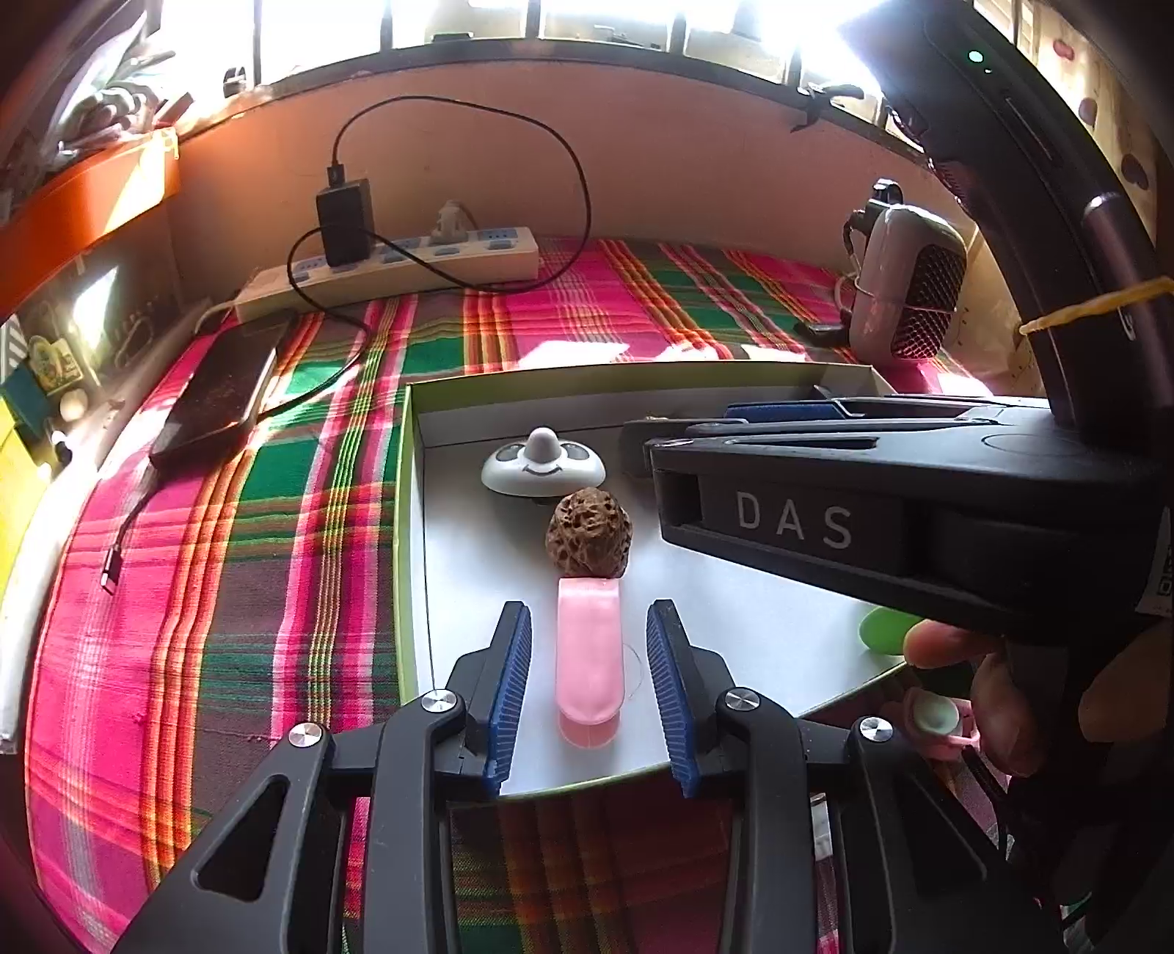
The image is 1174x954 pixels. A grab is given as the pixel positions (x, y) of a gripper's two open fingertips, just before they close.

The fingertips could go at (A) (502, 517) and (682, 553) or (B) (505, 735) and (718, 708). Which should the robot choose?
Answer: A

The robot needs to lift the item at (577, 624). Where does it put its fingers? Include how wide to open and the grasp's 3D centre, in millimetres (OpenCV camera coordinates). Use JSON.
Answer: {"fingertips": [[485, 568], [683, 575]], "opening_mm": 67, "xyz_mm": [0, 25, 150]}

